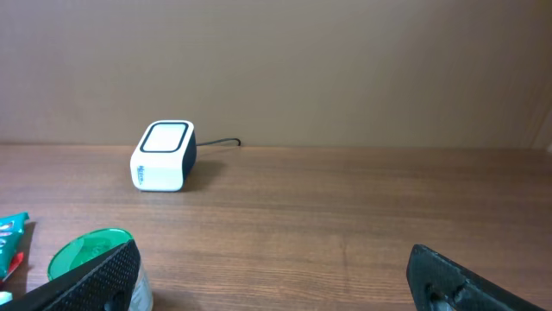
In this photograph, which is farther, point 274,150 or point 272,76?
point 274,150

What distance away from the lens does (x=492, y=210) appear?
0.42 metres

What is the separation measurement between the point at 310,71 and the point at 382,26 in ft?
0.50

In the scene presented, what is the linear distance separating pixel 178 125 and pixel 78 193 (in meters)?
0.21

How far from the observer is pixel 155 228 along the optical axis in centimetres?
39.4

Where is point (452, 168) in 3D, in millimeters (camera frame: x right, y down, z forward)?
(345, 26, 536)

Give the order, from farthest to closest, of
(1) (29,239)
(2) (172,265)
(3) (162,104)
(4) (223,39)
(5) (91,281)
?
(3) (162,104) > (4) (223,39) > (1) (29,239) > (2) (172,265) > (5) (91,281)

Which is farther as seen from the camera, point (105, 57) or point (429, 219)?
point (105, 57)

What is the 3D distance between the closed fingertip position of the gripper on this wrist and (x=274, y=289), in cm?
23.3

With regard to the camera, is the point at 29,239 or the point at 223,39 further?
the point at 223,39

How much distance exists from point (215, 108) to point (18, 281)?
1.375ft

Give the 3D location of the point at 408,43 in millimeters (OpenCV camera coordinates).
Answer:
(256, -210, 527)

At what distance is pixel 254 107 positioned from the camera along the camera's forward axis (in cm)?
60.7

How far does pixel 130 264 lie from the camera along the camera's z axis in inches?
3.54

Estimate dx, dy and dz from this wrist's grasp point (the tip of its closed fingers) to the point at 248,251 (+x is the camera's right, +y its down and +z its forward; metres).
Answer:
(-0.031, 0.087, 0.256)

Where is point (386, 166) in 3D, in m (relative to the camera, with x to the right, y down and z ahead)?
(0.223, 0.023, 0.548)

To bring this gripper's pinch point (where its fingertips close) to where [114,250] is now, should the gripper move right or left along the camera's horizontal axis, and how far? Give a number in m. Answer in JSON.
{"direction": "left", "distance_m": 0.047}

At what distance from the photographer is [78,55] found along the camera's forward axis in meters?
0.58

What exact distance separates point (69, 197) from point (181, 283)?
0.989 ft

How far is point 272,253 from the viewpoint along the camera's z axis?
34.8 cm

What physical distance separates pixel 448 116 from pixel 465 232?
0.989 feet

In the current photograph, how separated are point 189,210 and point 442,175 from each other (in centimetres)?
45.0

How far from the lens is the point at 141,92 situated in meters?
0.61

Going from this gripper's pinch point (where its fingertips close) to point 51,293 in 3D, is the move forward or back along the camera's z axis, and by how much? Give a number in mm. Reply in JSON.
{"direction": "back", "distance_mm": 34}

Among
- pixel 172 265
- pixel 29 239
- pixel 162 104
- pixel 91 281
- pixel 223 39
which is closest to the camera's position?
pixel 91 281

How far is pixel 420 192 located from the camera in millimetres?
464

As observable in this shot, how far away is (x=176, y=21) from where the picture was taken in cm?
53.9
